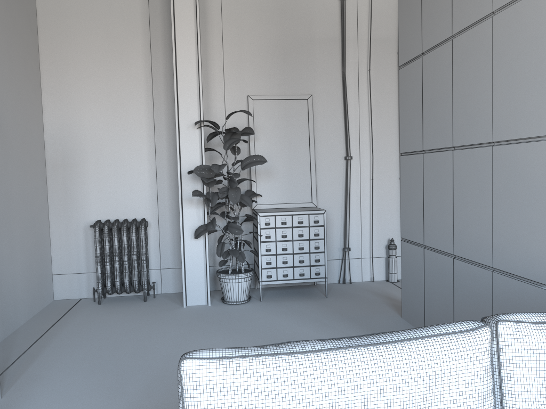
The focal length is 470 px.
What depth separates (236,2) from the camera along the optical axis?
5.83 m

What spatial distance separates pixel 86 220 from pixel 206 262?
1674 mm

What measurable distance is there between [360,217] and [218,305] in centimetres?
219

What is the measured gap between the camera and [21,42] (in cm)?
506

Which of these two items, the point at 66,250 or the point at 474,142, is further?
the point at 66,250

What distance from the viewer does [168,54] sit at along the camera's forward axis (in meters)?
5.76

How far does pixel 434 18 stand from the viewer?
377 cm

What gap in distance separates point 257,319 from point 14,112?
324 cm

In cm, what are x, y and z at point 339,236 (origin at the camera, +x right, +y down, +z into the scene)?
(87, 42, 617)

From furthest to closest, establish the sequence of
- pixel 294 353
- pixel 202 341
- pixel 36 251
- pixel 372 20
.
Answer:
pixel 372 20, pixel 36 251, pixel 202 341, pixel 294 353

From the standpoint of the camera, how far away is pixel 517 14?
2759 millimetres

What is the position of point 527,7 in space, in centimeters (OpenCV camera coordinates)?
(144, -111, 267)

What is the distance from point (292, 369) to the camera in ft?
4.68

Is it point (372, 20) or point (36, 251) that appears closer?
point (36, 251)

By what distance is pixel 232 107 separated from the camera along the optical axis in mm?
5896

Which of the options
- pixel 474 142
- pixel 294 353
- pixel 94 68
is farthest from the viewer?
pixel 94 68

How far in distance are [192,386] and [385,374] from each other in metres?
0.58

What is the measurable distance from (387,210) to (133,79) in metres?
3.62

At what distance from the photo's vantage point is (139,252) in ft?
18.9

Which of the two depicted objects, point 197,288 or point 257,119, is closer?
point 197,288

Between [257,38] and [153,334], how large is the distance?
3716mm

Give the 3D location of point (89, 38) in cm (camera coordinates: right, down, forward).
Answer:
(-218, -199, 563)

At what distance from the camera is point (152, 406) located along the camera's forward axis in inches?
119
